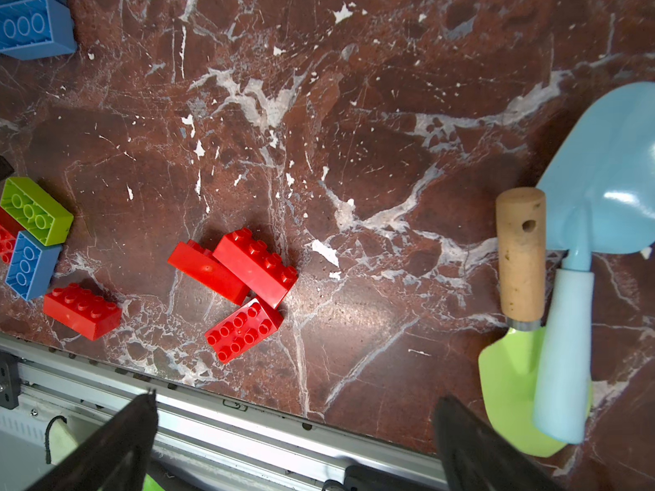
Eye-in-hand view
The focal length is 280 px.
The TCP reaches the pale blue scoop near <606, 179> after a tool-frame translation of 18.8 centimeters right, 4.6 centimeters up and 10.2 centimeters forward.
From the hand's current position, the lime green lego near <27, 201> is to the left.
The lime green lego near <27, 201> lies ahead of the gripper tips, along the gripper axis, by 20.9 centimeters.
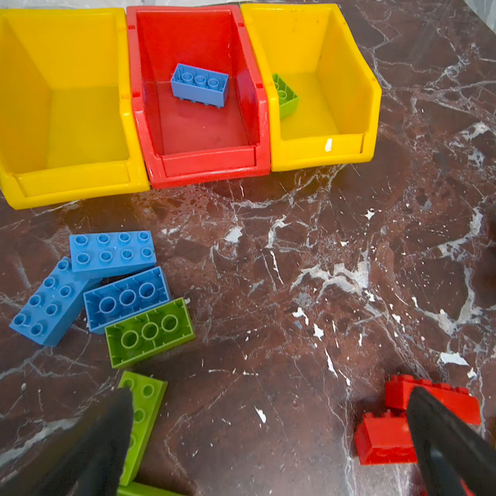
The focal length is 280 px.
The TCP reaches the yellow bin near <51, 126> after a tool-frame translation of 24.3 centimeters left, 6.0 centimeters up and 28.1 centimeters forward.
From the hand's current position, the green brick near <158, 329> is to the left.
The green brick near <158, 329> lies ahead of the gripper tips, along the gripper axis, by 11.8 centimeters.
